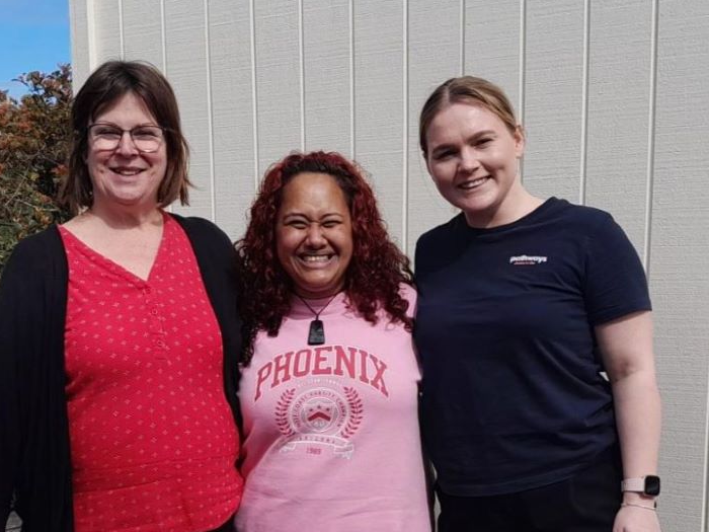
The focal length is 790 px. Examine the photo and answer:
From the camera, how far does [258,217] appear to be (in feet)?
6.10

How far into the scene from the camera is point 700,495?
2.06 meters

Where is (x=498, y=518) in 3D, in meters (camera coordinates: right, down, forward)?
(0.30, 0.53, 1.68)

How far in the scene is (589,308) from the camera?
163 cm

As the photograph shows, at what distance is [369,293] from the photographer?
183cm

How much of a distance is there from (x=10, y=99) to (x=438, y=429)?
12.0 ft

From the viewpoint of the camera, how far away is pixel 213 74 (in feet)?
8.99

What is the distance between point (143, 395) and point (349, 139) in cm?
117

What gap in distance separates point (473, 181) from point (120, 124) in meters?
0.77

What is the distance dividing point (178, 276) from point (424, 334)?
22.3 inches

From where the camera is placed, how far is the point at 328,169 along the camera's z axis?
1.83 metres

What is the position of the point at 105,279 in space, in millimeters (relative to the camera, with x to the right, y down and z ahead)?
(-532, 28, 1678)

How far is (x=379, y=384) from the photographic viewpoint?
173 cm

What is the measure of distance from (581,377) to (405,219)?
2.97 ft

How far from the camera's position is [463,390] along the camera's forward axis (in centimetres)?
170

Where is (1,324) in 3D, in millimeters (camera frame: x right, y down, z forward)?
(-722, 120, 1594)

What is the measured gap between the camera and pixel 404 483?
175 centimetres

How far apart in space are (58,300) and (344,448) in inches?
26.7
